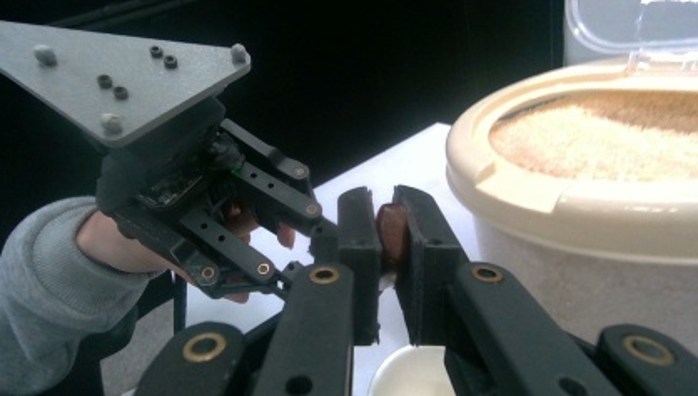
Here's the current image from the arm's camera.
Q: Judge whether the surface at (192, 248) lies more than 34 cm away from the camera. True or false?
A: false
